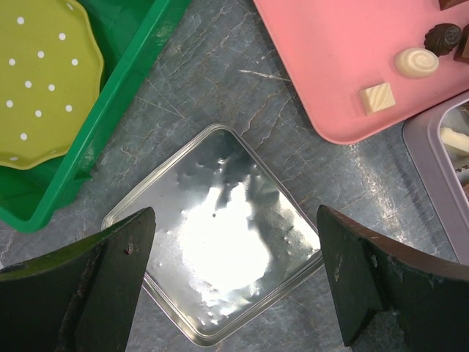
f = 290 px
Input: For a person standing where the camera is and facing the same way, which hand, left or right, is nearer to the pink tray at column 338, row 45?
Output: right
Input: Relative to the green crate at column 122, row 22, is steering to the left a move away from or toward it?
Output: toward
Input: If the pink tray at column 338, row 45 were nudged toward the picture's centre line, which way would it travel, right or left?
Output: left
